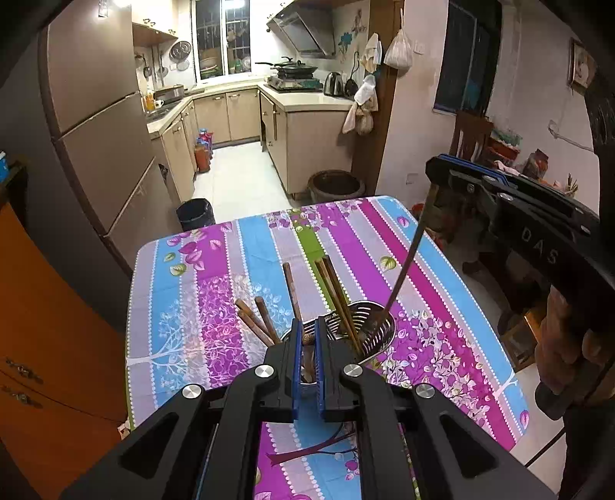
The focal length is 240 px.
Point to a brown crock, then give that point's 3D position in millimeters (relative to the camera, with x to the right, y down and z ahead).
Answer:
[336,184], at (221, -572, 1682)

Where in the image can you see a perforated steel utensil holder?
(374, 327)

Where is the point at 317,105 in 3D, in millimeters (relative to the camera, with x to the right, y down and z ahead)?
(69, -1016, 1292)

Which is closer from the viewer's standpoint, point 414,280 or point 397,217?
point 414,280

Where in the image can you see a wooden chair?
[471, 134]

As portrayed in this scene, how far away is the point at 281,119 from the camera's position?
1.432 metres

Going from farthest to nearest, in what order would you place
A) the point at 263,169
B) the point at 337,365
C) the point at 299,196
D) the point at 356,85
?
the point at 263,169 > the point at 299,196 > the point at 356,85 > the point at 337,365

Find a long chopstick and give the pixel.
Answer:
(404, 265)

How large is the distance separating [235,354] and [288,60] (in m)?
2.595

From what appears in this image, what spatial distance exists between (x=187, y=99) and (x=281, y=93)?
120.3 centimetres

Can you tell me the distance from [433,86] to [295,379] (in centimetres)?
173.2

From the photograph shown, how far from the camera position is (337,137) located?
1510 mm

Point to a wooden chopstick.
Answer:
[307, 342]

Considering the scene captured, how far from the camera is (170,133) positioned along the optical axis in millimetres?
1296

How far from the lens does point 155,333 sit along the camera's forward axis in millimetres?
392

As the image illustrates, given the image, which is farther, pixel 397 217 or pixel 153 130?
pixel 153 130

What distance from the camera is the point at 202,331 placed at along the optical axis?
0.406 meters

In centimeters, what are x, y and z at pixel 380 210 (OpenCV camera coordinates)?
(21.4, -15.1, 65.4)

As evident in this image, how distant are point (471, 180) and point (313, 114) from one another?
1528 millimetres

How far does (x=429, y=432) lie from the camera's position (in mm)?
44

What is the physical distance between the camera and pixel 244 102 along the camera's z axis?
226.7 centimetres

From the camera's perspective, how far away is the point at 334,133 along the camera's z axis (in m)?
1.479

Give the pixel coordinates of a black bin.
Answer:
[193,214]
